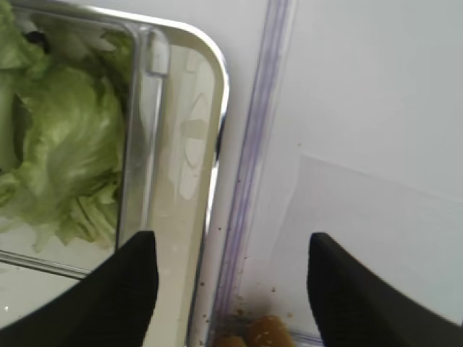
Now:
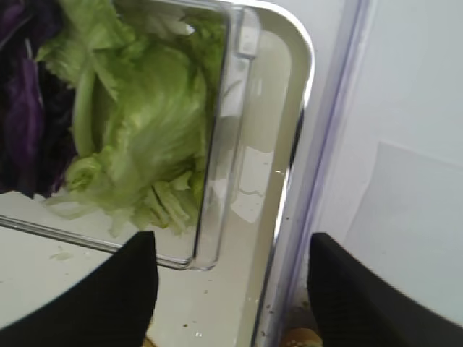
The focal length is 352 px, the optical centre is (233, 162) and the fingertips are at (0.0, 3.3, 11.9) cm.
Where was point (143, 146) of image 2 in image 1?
[56, 162]
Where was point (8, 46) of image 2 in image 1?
out of view
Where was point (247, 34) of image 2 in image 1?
[157, 53]
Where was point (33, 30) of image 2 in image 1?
out of view
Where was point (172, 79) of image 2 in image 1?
[84, 96]
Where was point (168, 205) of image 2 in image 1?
[93, 219]
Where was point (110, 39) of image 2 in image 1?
[18, 58]
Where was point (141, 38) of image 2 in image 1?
[45, 58]
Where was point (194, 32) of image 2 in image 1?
[116, 48]
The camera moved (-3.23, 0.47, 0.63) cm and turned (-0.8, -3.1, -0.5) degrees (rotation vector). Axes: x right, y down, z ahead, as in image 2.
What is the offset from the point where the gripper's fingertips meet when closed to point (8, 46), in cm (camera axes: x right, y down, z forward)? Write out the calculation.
In image 1: out of view, so can't triangulate
Estimated depth ≈ 19.0 cm
Right of the camera ≈ -12.0 cm
Down from the camera ≈ -6.2 cm
Offset = (right, down, depth) − fingertips = (-12.0, -6.2, 19.0) − (0.0, 3.3, 11.9) = (-12.0, -9.5, 7.1) cm
Would the fingertips close on that exact spot? no
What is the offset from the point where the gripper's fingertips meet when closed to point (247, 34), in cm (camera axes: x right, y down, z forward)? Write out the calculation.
In image 1: (157, 53)
Lens distortion: small
Corrected for the turn = (157, 53) rotated by (0.8, 3.1, 0.5) degrees = (177, 48)
Disparity in x = 177 − 247 = -70 px
Pixels from centre = 177 − 233 = -56 px
Depth = (focal length × move right − pixels from centre × move ahead) / disparity = (352 × (-3.23) − (-56) × 0.63) / (-70) = (-1136.96 − (-35.28)) / (-70) = -1101.68 / (-70) = 15.7 cm
Right of the camera = (x − centre x) × depth / focal length = (247 − 233) × 15.7 / 352 = 0.6 cm
Down from the camera = (y − centre y) × depth / focal length = (34 − 162) × 15.7 / 352 = -5.7 cm
Offset = (right, down, depth) − fingertips = (0.6, -5.7, 15.7) − (0.0, 3.3, 11.9) = (0.6, -9.0, 3.8) cm
Would the fingertips close on that exact spot? no
